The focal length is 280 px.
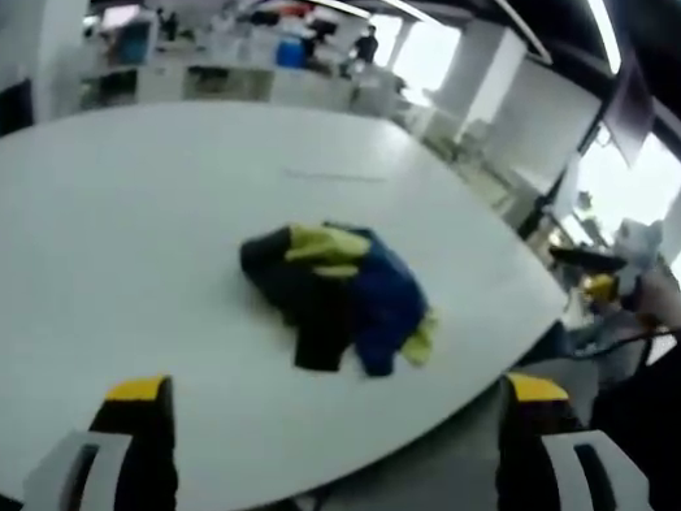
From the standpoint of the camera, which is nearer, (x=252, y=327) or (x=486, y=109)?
(x=252, y=327)

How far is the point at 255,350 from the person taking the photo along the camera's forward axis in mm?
308

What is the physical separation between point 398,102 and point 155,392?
2905 mm

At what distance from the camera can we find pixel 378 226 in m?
0.581

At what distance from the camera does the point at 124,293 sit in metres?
0.288

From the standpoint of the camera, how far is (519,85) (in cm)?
336.6

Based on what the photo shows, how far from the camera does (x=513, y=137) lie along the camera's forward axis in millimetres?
3750

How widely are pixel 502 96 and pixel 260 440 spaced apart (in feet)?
16.925

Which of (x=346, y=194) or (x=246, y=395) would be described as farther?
(x=346, y=194)

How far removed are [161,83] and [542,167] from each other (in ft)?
16.696

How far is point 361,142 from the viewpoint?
95.1 cm

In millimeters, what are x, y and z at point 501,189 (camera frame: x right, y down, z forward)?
(2502, -1049, 3713)

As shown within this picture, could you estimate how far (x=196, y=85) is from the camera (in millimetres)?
3316

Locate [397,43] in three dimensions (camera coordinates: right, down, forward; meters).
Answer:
(1.202, -4.436, 4.447)

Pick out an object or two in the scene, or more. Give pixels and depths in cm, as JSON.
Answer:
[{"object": "faint strip", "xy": [337, 174], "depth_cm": 69.6}, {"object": "white round table", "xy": [103, 220], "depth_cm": 35.0}, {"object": "crumpled garment", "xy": [337, 295], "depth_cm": 35.4}]

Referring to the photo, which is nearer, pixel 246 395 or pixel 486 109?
pixel 246 395

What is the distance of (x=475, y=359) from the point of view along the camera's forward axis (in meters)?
0.401

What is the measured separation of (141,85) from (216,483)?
2459mm
